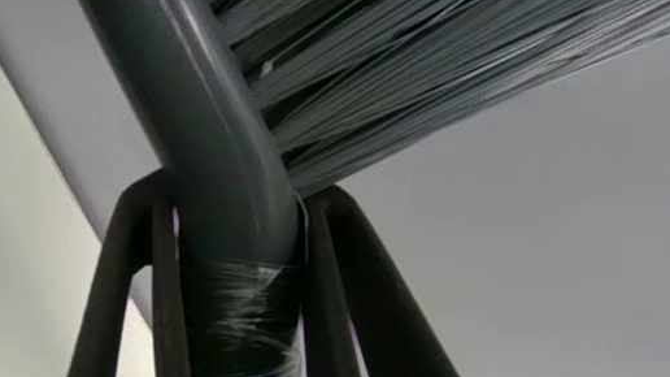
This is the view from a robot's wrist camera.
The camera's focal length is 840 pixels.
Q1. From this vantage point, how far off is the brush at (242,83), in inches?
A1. 4.2 in

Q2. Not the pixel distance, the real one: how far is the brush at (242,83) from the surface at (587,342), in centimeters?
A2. 13.6 cm

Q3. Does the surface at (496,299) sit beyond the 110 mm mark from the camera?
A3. yep

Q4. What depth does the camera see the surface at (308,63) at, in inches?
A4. 4.4 in

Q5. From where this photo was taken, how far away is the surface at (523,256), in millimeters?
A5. 213 mm

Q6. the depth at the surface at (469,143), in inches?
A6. 8.2 in

